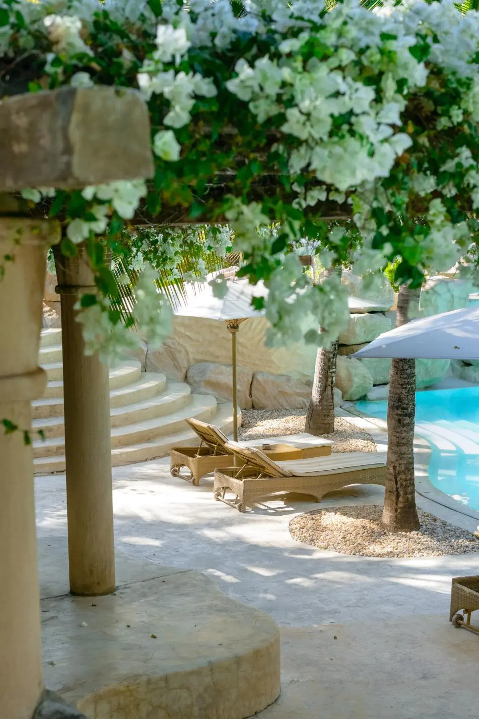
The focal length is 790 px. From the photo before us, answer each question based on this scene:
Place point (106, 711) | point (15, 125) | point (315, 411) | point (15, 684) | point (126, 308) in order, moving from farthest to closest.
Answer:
point (315, 411)
point (126, 308)
point (106, 711)
point (15, 684)
point (15, 125)

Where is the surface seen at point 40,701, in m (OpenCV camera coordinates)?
(-0.80, 1.37, 3.17)

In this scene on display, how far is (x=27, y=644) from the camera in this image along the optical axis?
9.97 feet

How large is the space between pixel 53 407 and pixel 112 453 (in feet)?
3.84

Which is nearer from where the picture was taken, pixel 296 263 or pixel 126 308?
pixel 296 263

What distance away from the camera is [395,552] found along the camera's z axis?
7.71 m

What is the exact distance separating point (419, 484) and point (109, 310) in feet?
28.4

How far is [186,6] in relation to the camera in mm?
6785

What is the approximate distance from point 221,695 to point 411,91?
318 cm

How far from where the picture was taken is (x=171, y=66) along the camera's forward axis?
2.04m

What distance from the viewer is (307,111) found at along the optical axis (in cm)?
190

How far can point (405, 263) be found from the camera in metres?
2.23

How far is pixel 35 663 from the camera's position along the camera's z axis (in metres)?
3.10

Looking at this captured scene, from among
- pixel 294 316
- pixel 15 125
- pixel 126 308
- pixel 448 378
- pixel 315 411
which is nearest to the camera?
pixel 15 125

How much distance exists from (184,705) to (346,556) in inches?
152

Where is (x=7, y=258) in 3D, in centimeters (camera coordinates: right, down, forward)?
(-66, -29, 224)

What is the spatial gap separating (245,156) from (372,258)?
0.48 meters

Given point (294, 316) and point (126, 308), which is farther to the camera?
point (126, 308)

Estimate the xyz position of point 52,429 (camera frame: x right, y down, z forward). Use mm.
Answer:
(-2607, 972, 11016)

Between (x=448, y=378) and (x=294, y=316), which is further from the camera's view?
(x=448, y=378)

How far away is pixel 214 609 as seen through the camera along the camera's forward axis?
4777mm

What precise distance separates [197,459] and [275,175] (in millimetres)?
7719

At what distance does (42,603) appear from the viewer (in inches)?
193
